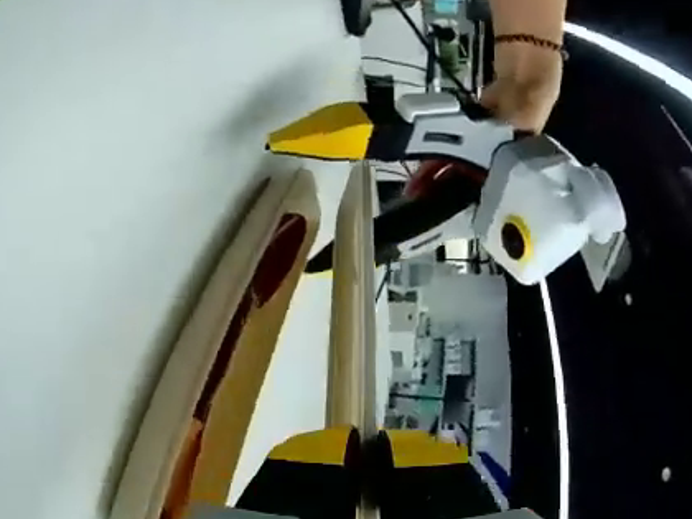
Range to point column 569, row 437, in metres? around 2.72 m
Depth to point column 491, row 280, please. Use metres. around 5.74 m
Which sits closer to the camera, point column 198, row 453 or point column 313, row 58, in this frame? point column 198, row 453
